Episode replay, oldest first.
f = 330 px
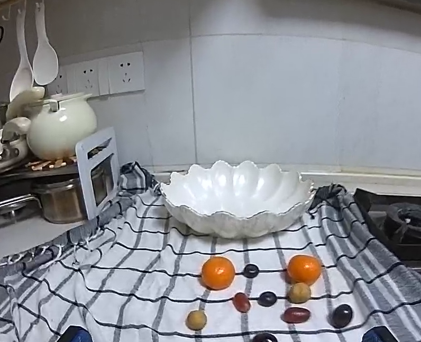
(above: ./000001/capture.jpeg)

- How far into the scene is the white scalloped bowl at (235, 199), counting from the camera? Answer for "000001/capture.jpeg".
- 68.2 cm
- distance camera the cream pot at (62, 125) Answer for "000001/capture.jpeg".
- 59.9 cm
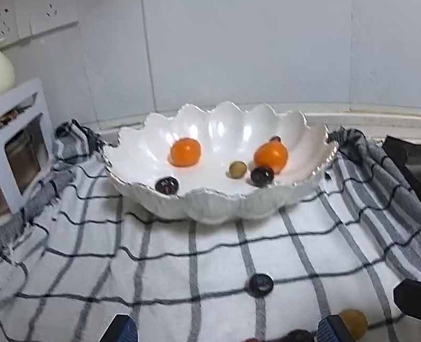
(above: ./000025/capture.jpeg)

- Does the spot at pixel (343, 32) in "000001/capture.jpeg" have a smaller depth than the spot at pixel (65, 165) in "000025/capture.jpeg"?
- Nope
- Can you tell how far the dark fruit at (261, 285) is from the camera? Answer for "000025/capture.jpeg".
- 25.5 cm
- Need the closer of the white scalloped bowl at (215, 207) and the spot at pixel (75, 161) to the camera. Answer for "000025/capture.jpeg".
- The white scalloped bowl at (215, 207)
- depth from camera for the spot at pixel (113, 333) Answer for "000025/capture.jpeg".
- 9.6 cm
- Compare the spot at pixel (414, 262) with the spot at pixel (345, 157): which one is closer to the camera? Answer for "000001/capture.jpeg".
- The spot at pixel (414, 262)
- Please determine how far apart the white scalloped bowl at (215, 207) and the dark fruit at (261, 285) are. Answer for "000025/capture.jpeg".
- 8.2 cm
